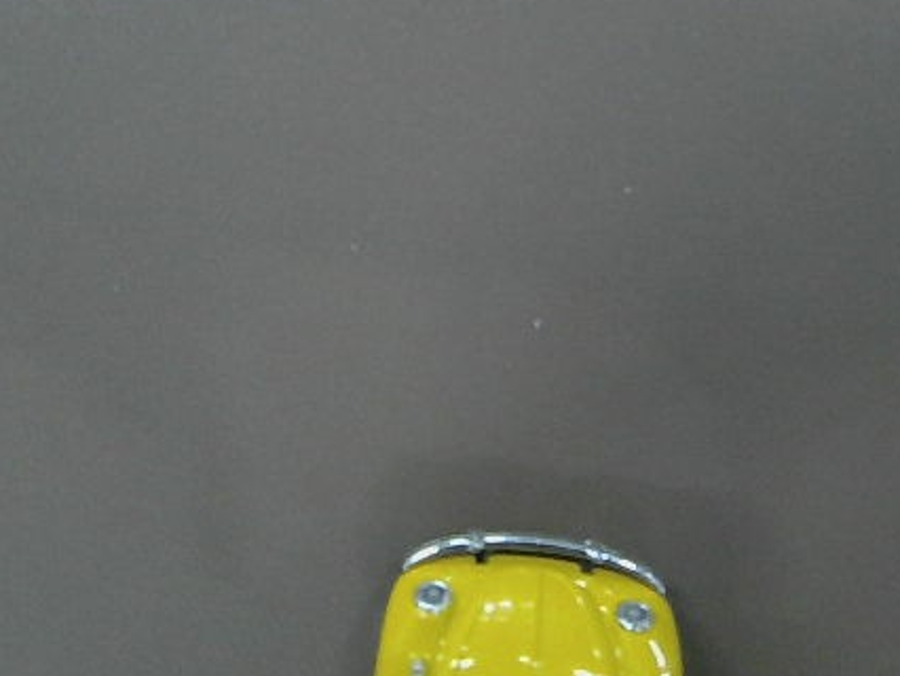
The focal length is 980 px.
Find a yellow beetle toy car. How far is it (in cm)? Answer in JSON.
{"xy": [514, 632], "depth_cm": 15.0}
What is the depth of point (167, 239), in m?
0.179
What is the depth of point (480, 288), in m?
0.177
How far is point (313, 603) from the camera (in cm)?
17.5
